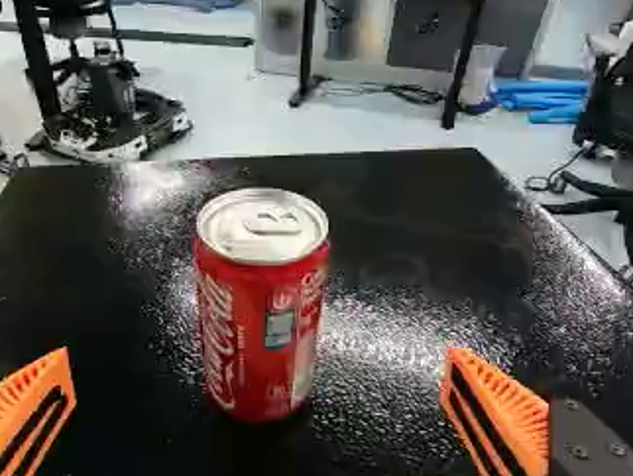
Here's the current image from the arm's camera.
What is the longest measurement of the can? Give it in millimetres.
112
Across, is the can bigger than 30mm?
Yes
